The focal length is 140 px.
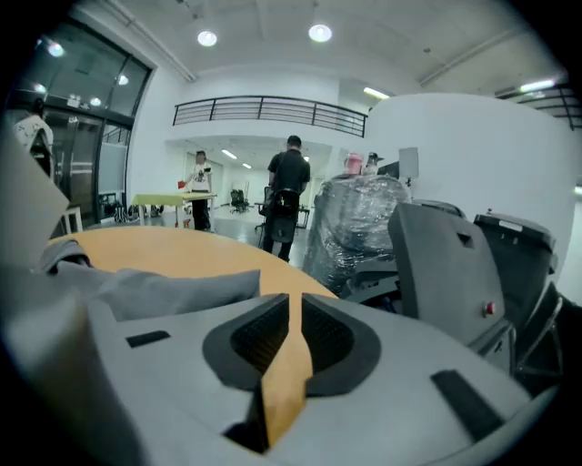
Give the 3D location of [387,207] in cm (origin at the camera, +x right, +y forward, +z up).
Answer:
(50.5, 64.4, 10.3)

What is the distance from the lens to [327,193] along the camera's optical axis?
34.34 inches

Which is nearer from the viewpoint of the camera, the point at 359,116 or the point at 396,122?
the point at 396,122

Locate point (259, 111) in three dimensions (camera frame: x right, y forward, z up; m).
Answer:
(-0.937, 3.101, 3.234)

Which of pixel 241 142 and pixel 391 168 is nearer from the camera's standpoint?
pixel 391 168

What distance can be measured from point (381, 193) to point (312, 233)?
590mm

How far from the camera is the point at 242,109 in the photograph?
10.125 feet

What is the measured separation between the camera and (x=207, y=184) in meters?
2.492

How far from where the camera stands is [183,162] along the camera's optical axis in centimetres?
420.2

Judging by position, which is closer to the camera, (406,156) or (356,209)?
(356,209)

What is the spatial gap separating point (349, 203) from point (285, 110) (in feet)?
13.079

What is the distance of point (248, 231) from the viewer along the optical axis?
3002 mm

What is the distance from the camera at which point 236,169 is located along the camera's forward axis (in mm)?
6696

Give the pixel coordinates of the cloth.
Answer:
[155,289]

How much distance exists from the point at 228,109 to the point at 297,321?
16.338ft

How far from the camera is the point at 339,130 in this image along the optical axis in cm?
324.2

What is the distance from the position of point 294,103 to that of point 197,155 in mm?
2939

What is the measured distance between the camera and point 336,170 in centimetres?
341.4
